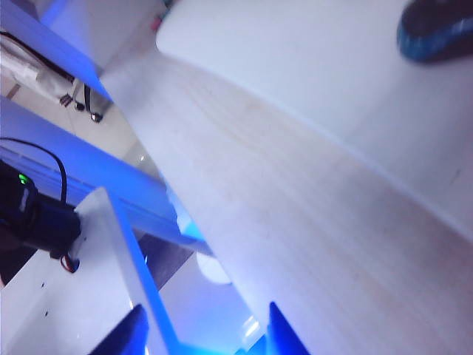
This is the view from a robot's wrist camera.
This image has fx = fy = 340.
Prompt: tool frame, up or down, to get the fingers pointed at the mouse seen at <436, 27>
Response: up

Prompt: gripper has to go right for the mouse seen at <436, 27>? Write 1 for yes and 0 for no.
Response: 1

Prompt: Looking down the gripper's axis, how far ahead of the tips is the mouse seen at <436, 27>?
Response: 6.3 in

